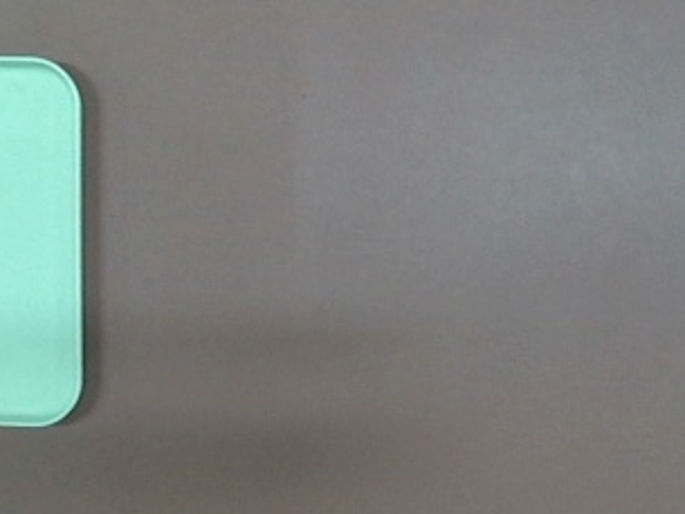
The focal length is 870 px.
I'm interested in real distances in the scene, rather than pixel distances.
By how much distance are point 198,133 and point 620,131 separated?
11.76 inches

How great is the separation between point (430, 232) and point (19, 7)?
13.19 inches

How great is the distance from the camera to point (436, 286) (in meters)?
0.620

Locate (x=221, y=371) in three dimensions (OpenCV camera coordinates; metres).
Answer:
(-0.088, 0.084, 0.637)

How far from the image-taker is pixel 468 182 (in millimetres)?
615

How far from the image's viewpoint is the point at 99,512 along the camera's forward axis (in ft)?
2.133

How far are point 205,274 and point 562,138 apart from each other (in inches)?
10.73

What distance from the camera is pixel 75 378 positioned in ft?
2.109

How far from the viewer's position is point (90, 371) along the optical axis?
0.646 metres

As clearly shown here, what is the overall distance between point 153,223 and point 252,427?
16.5 cm

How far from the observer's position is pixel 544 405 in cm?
61.6

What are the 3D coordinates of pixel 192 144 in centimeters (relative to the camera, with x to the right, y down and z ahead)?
(-10.7, -8.0, 63.2)

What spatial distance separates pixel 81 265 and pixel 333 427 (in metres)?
0.217

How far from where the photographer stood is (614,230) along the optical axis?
1.989 feet

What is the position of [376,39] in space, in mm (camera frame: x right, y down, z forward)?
(24, -153, 617)

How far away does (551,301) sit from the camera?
61.3cm

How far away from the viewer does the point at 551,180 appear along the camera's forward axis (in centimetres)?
60.9

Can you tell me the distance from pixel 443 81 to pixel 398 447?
10.39 inches
